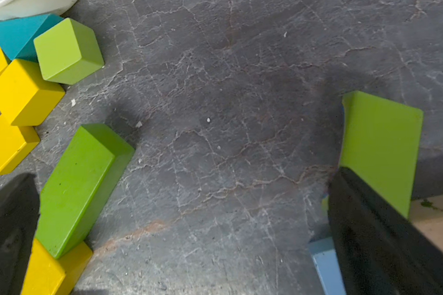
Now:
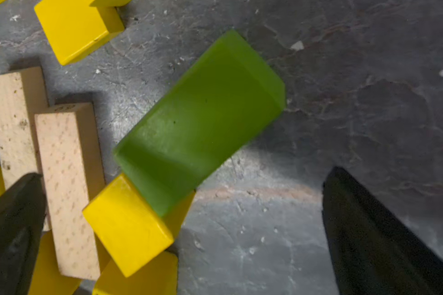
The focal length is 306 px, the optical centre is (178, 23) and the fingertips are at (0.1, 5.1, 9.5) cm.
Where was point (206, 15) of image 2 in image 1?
[88, 119]
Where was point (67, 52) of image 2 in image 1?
out of view
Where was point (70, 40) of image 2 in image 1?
[1, 154]
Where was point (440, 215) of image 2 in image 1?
[230, 210]
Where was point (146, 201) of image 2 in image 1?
[45, 249]
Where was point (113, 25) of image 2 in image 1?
[30, 138]
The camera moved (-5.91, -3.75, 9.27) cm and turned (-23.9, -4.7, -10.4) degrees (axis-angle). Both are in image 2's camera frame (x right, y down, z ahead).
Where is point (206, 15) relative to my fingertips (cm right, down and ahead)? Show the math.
Same point in image 1: (88, 119)
Lens distortion: small
With the camera's turn undone = (88, 119) rotated by (23.9, 4.7, 10.4) degrees = (114, -26)
Shift in x = 114 - 206 = -92 px
Pixels from centre = 114 - 178 = -64 px
Depth = (focal length · move right - pixels from centre · move ahead) / shift = (306 · (-5.91) - (-64) · 9.27) / (-92) = (-1808.46 - (-593.28)) / (-92) = -1215.18 / (-92) = 13.2 cm
Right of the camera = (x - centre x) · depth / focal length = (206 - 178) · 13.2 / 306 = 1.2 cm
Down from the camera = (y - centre y) · depth / focal length = (15 - 23) · 13.2 / 306 = -0.3 cm
From the fingertips = (right, down, depth) - fingertips = (1.2, -0.3, 13.2) - (0.1, 5.1, 9.5) = (1.1, -5.4, 3.7) cm
Would the fingertips close on that exact spot? no
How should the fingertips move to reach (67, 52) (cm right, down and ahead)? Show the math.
Same point in image 1: out of view, so can't triangulate
Depth ≈ 13.9 cm
Right of the camera = (x - centre x) · depth / focal length = (67 - 178) · 13.9 / 306 = -5.0 cm
Down from the camera = (y - centre y) · depth / focal length = (52 - 23) · 13.9 / 306 = 1.3 cm
From the fingertips = (right, down, depth) - fingertips = (-5.0, 1.3, 13.9) - (0.1, 5.1, 9.5) = (-5.1, -3.8, 4.4) cm
Would the fingertips close on that exact spot? no
